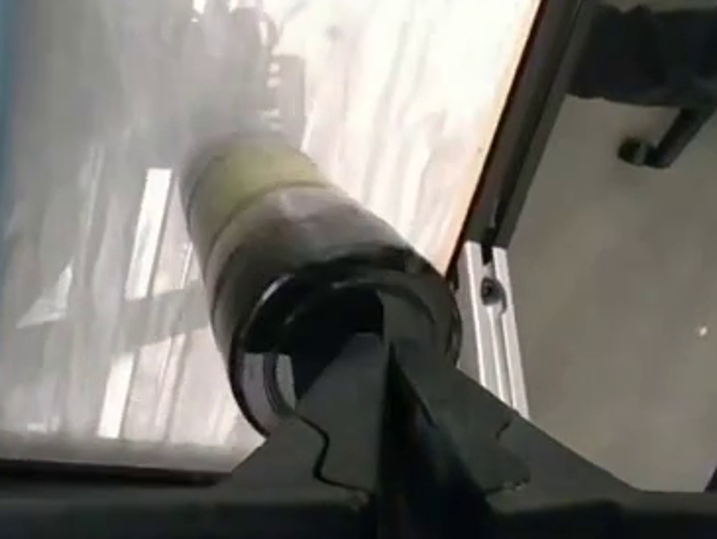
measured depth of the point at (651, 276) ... 46.7 inches
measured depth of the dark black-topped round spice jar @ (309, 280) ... 4.3 inches
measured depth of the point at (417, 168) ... 9.2 inches
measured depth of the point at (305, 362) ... 4.5 inches
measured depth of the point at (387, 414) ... 3.4 inches
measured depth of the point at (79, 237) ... 7.9 inches
